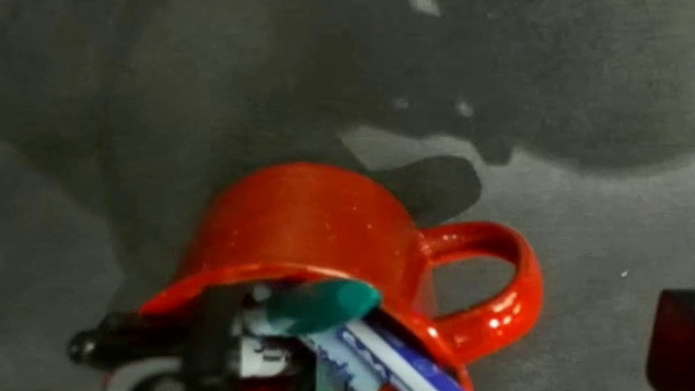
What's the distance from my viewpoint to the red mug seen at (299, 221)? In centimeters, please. 19 centimeters.
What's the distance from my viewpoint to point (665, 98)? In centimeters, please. 23 centimeters.
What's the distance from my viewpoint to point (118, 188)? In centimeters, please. 25 centimeters.
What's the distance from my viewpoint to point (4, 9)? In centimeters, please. 23 centimeters.
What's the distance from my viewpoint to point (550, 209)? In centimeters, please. 25 centimeters.
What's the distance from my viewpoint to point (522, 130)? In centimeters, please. 24 centimeters.
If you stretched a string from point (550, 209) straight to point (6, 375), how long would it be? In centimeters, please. 21 centimeters.
